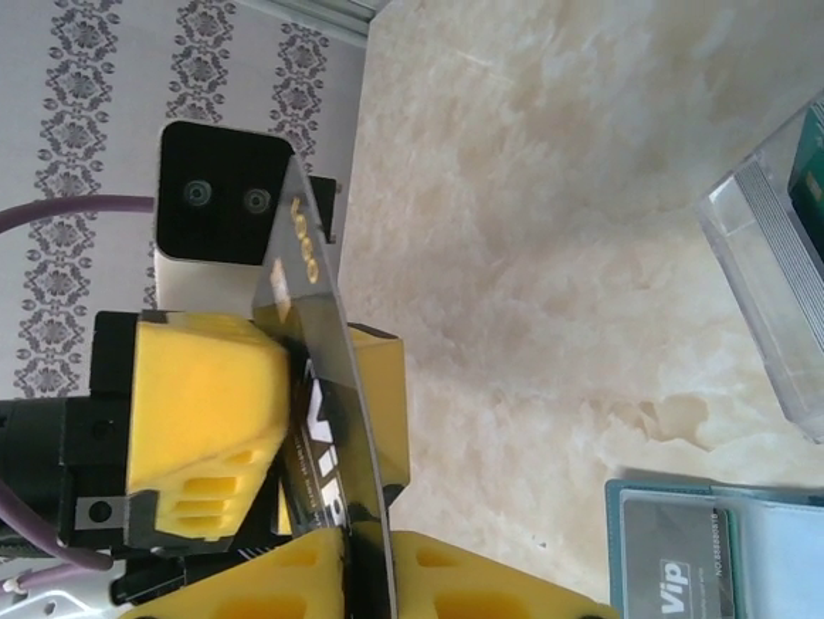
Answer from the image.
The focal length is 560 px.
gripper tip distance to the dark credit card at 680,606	10 inches
